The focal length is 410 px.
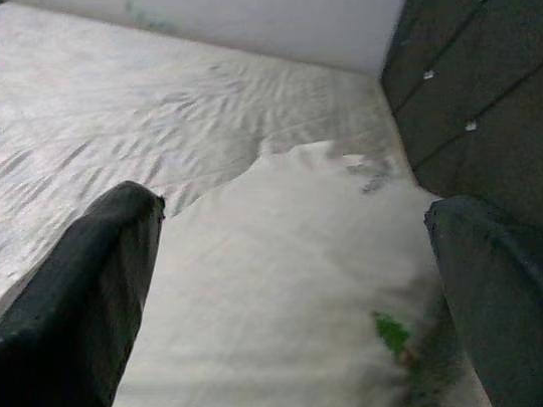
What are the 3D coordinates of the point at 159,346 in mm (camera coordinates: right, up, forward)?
(-83, -105, 307)

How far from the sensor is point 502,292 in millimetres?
75

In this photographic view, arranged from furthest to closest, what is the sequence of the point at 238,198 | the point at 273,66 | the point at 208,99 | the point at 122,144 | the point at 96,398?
1. the point at 273,66
2. the point at 208,99
3. the point at 122,144
4. the point at 238,198
5. the point at 96,398

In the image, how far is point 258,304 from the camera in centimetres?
34.5

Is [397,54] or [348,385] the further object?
[397,54]

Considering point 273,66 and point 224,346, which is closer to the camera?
point 224,346

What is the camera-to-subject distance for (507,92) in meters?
0.57

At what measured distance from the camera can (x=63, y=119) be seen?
0.80 m

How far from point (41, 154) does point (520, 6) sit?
780mm

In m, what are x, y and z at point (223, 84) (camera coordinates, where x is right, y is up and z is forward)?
(-0.124, 0.309, 1.056)

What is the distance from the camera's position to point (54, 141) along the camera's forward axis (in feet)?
2.44

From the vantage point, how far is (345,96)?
3.635 ft

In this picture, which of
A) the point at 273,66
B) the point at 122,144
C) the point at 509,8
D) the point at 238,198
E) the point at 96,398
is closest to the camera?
the point at 96,398

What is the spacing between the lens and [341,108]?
105.5 cm

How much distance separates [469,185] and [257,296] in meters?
0.43

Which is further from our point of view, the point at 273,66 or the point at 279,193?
the point at 273,66

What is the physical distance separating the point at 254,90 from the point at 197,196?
1.505 ft

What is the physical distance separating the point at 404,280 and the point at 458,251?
0.34 m

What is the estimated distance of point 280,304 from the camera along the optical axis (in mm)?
349

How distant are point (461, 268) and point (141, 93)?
3.142 feet

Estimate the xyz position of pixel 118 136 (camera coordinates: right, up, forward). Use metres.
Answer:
(-0.299, 0.132, 0.793)

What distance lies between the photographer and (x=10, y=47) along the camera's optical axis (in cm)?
102.3

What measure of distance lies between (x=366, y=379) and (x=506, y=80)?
1.533ft
